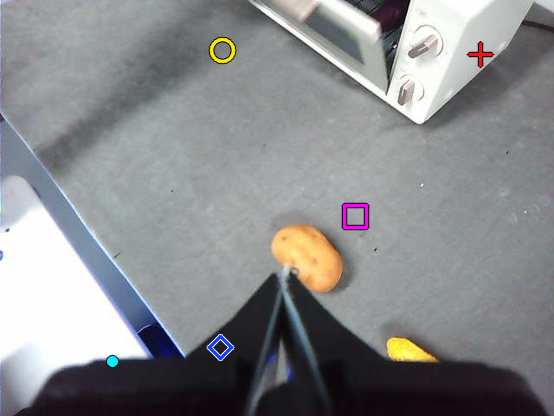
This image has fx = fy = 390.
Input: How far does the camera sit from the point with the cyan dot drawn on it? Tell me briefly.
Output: 57mm or so.
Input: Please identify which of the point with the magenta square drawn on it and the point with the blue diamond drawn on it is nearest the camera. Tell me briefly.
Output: The closer one is the point with the blue diamond drawn on it.
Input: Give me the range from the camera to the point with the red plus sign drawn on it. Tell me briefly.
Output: Close to 504mm.
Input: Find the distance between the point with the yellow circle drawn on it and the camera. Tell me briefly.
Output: 642mm from the camera.
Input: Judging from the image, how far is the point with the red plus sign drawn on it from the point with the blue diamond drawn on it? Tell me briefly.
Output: I'd say 547mm.
